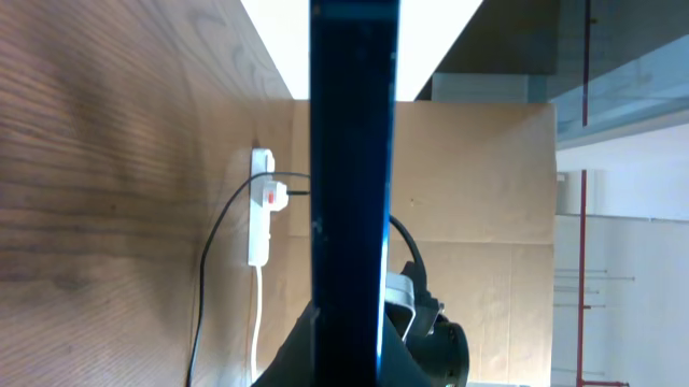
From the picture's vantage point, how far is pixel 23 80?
180 millimetres

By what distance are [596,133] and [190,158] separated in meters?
1.869

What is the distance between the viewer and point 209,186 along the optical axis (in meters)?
0.429

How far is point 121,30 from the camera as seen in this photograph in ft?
0.834

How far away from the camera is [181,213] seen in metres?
0.358

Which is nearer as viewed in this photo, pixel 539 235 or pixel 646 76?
pixel 539 235

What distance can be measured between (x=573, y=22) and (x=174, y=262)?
340.3 cm

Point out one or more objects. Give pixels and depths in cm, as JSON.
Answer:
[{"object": "phone", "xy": [350, 184], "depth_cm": 5.2}]

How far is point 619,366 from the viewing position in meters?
2.927

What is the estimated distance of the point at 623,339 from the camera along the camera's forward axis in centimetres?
293.0

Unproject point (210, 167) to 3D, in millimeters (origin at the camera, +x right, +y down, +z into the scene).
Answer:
(-168, -32, 431)

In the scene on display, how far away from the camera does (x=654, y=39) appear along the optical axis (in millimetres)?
2619

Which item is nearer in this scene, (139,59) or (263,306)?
(139,59)

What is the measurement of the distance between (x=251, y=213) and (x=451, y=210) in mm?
611

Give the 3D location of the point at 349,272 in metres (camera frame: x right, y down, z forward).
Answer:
(0.000, 0.013, 0.056)

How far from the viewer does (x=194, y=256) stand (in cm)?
39.4

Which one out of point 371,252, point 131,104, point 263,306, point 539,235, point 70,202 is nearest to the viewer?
point 371,252

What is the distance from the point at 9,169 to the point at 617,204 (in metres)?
3.586
